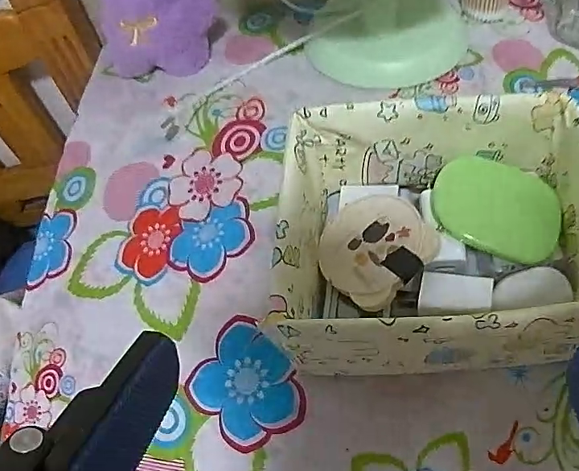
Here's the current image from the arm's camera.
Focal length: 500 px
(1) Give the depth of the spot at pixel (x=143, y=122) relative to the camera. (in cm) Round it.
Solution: 49 cm
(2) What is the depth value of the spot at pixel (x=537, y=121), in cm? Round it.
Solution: 30 cm
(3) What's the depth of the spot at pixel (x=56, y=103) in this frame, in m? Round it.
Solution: 0.67 m
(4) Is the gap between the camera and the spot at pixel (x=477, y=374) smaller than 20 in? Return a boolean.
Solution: true
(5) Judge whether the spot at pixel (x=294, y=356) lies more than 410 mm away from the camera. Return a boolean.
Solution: false
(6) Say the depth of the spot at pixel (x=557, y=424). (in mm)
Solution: 271 mm
